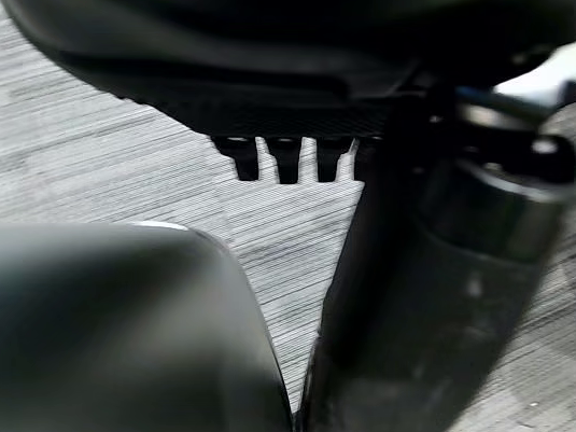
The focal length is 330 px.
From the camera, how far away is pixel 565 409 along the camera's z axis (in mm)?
579

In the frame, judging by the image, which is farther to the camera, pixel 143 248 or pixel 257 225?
pixel 257 225

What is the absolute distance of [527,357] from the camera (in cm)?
59.8

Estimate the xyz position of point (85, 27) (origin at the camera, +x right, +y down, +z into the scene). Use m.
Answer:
(-0.029, -0.028, 0.051)

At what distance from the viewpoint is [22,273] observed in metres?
0.112

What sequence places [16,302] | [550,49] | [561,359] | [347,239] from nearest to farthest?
1. [550,49]
2. [347,239]
3. [16,302]
4. [561,359]

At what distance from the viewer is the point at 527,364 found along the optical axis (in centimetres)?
59.5

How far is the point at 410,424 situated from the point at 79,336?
8.6cm

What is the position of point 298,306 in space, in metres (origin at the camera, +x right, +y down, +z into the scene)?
(0.022, 0.170, 0.611)

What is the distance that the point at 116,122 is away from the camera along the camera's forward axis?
685mm

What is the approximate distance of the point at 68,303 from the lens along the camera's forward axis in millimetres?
103

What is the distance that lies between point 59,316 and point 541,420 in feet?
2.645

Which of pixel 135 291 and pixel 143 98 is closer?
pixel 143 98

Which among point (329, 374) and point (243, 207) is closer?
point (329, 374)

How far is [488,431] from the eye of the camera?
57.1 cm

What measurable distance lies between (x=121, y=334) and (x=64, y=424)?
2.9 cm

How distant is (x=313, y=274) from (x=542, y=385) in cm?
48.9

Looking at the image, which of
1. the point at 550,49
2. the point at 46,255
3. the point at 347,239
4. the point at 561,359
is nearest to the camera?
the point at 550,49

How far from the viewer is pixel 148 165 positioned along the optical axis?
0.666 meters

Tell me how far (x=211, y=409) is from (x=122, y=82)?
7.8cm

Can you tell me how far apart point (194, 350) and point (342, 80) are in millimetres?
87

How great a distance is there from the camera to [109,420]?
0.074 metres

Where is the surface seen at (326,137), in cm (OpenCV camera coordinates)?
(1.1, -2.2, 9.3)
